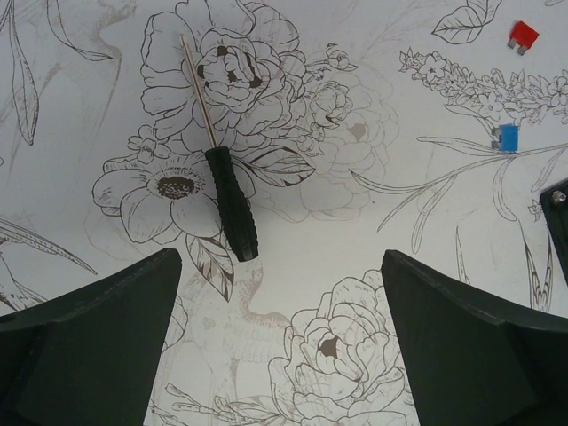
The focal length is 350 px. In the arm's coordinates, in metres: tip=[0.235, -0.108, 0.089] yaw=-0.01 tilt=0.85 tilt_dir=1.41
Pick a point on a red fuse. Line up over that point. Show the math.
Red fuse: at (524, 35)
Spot straight below the gripper: (255, 238)
Offset right in the image: about 0.201 m
Offset up in the image: about 0.146 m
Image right, in the arm's axes = (cos(yaw), sin(yaw)) = (cos(-0.01), sin(-0.01)) = (1.000, -0.010)
Image up, in the arm's axes = (-sin(yaw), cos(yaw)) = (0.010, 1.000)
Move = offset right * image right + offset up * image up = 0.201 * (1.000, -0.010) + 0.146 * (0.010, 1.000) = (0.202, 0.144) m
Target = tip + move = (0.235, -0.108) + (0.202, 0.144) = (0.437, 0.036) m
Distance to move = sqrt(0.202^2 + 0.144^2) = 0.248 m
Lined up to begin with (within 0.02 m)? 0.248 >= 0.02, so no
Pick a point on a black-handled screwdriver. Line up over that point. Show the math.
Black-handled screwdriver: at (237, 221)
Spot straight below the gripper: (255, 238)
Offset right in the image: about -0.012 m
Offset up in the image: about 0.011 m
Image right, in the arm's axes = (cos(yaw), sin(yaw)) = (cos(-0.01), sin(-0.01)) = (1.000, -0.010)
Image up, in the arm's axes = (-sin(yaw), cos(yaw)) = (0.010, 1.000)
Move = offset right * image right + offset up * image up = -0.012 * (1.000, -0.010) + 0.011 * (0.010, 1.000) = (-0.012, 0.011) m
Target = tip + move = (0.235, -0.108) + (-0.012, 0.011) = (0.223, -0.097) m
Distance to move = sqrt((-0.012)^2 + 0.011^2) = 0.016 m
Lined up to begin with (within 0.02 m)? 0.016 < 0.02, so yes
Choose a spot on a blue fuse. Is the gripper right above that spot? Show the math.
Blue fuse: at (508, 133)
Spot straight below the gripper: (255, 238)
Offset right in the image: about 0.190 m
Offset up in the image: about 0.074 m
Image right, in the arm's axes = (cos(yaw), sin(yaw)) = (cos(-0.01), sin(-0.01)) = (1.000, -0.010)
Image up, in the arm's axes = (-sin(yaw), cos(yaw)) = (0.010, 1.000)
Move = offset right * image right + offset up * image up = 0.190 * (1.000, -0.010) + 0.074 * (0.010, 1.000) = (0.191, 0.072) m
Target = tip + move = (0.235, -0.108) + (0.191, 0.072) = (0.426, -0.036) m
Distance to move = sqrt(0.191^2 + 0.072^2) = 0.204 m
Lined up (within 0.02 m)? 0.204 >= 0.02, so no
